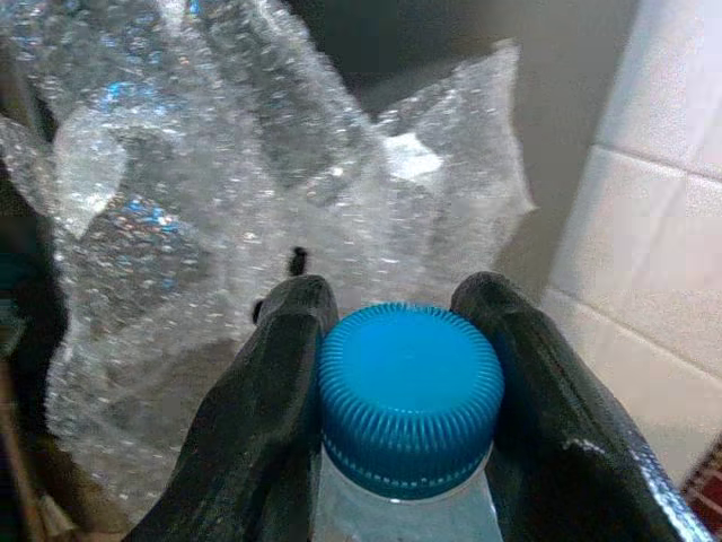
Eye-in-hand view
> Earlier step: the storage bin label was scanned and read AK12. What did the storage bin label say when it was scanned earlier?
The storage bin label read AK12.
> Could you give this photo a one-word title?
Grasp
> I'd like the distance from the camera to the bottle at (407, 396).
2.6 inches
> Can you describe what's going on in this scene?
Two dark gripper fingers are holding a clear container with a ribbed blue cap. Behind it is a crumpled sheet of shiny, see-through plastic, with a grey surface and pale tiles off to the right.
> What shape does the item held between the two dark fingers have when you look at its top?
Its top is round, like a short cylinder with a ridged edge.
